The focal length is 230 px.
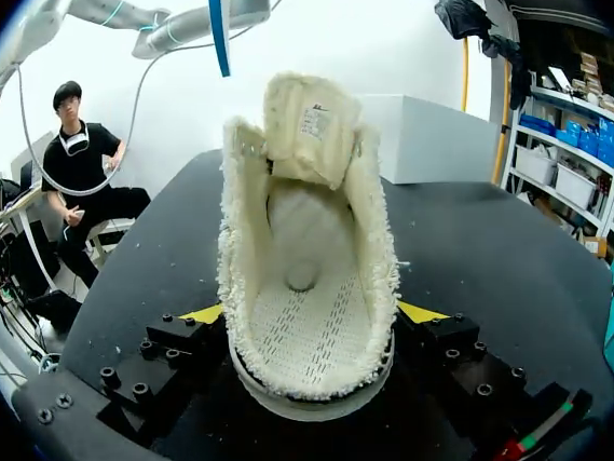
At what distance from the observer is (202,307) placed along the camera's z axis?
128 mm

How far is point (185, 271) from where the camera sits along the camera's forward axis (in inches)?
6.16

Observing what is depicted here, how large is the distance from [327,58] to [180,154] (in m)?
1.130

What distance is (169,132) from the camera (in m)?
1.163

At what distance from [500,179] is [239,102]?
235.7 cm

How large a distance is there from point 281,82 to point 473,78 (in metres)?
2.130

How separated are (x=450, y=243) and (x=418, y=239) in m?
0.036

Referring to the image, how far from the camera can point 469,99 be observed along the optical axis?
4.333 ft

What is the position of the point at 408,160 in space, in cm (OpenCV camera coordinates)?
(15.7, -10.9, 31.9)

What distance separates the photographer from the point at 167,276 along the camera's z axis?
0.150 m

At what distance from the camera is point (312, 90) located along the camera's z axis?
12.8cm

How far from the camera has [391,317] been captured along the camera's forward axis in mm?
76

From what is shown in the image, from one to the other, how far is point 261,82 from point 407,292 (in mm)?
1397

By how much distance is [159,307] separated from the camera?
0.124 metres

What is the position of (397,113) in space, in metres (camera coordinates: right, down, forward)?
(0.133, -0.173, 0.288)

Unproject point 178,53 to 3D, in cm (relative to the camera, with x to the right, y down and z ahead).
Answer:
(-79.2, -105.5, 89.1)

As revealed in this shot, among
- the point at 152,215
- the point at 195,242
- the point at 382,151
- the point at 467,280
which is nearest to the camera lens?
the point at 467,280

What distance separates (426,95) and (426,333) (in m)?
1.834

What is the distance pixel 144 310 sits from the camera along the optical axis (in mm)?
119

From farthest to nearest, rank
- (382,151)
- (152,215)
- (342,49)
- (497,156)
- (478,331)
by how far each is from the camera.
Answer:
(497,156)
(342,49)
(382,151)
(152,215)
(478,331)

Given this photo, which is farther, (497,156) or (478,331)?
(497,156)

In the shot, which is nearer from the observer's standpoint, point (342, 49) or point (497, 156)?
point (342, 49)

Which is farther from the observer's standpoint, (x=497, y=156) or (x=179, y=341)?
(x=497, y=156)
